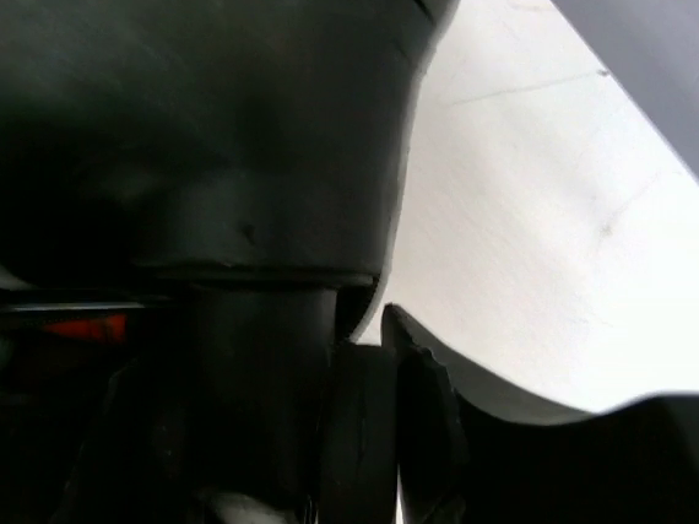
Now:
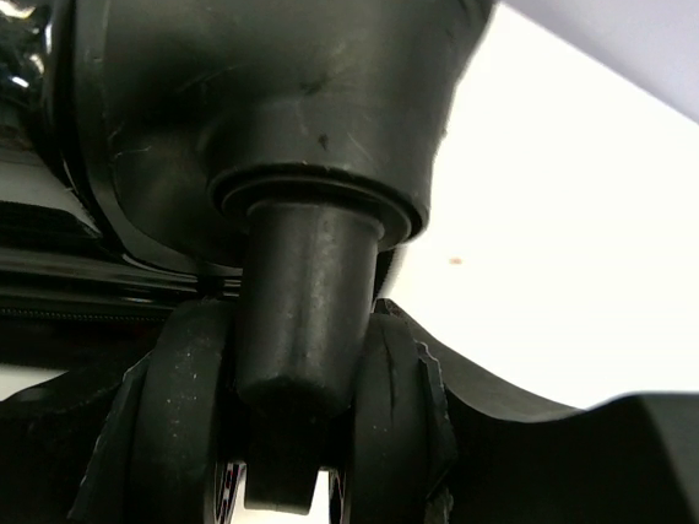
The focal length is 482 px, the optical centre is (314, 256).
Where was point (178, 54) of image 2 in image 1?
moved
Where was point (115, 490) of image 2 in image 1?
on the gripper
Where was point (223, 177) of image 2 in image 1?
moved
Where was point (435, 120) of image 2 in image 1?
moved
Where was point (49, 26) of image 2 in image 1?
out of view
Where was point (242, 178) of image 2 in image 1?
moved
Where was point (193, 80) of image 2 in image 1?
moved
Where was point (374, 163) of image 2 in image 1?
moved
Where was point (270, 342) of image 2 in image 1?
moved
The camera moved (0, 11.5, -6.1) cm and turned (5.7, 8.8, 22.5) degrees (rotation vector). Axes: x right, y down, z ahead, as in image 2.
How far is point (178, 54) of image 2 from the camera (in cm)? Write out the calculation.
In image 1: it moved, so can't triangulate
Depth by eye ≈ 8.0 cm
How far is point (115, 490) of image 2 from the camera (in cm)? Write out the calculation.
In image 1: it moves with the camera, so can't triangulate
Depth by eye ≈ 7.6 cm
